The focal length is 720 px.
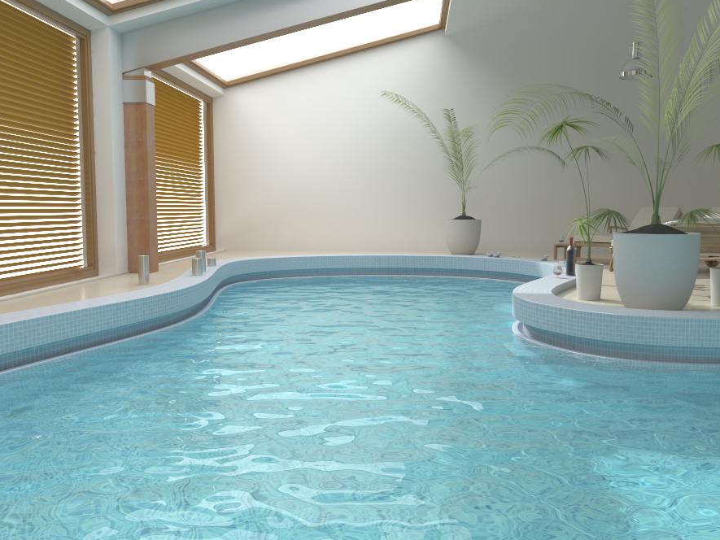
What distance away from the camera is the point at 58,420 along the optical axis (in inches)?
149

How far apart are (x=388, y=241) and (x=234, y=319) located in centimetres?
727

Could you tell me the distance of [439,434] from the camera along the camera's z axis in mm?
3505

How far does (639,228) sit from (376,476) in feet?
12.4

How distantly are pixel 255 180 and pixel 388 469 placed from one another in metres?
11.7

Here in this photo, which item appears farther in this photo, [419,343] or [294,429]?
[419,343]

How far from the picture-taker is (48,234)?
329 inches

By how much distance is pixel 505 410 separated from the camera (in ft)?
12.9

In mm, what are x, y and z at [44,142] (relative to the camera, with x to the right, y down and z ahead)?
(-3581, -1445, 8285)

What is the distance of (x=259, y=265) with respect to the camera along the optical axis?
11.1 metres

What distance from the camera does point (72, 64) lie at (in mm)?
9026

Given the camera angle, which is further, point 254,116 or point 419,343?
point 254,116

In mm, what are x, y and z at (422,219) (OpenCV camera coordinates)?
(1229, -995, 14100)

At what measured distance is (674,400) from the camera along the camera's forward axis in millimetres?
4094

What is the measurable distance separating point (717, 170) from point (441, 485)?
42.1 ft

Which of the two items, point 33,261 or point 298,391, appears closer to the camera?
point 298,391

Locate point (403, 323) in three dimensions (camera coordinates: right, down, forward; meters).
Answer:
(0.42, 0.51, 6.93)

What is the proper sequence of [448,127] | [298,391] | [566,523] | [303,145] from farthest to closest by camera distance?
1. [303,145]
2. [448,127]
3. [298,391]
4. [566,523]

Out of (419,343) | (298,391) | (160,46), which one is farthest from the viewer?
(160,46)

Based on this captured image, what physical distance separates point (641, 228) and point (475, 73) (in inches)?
342

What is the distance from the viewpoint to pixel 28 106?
7925 mm

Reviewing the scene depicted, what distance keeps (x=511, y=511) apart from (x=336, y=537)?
0.66m

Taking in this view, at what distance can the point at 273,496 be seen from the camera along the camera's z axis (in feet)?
9.08
